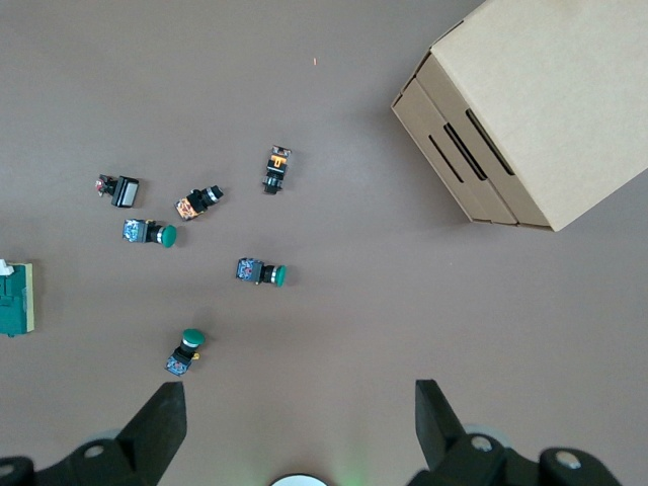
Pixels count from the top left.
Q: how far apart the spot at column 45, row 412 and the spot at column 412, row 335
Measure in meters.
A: Roughly 0.681 m.
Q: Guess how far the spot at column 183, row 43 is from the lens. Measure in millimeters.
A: Estimated at 643 mm.
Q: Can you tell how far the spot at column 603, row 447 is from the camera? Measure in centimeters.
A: 72.3 cm or so.
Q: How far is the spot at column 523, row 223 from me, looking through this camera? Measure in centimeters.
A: Estimated at 48.9 cm.
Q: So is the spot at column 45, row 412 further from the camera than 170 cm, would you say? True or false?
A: False.
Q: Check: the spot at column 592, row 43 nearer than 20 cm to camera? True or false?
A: False.
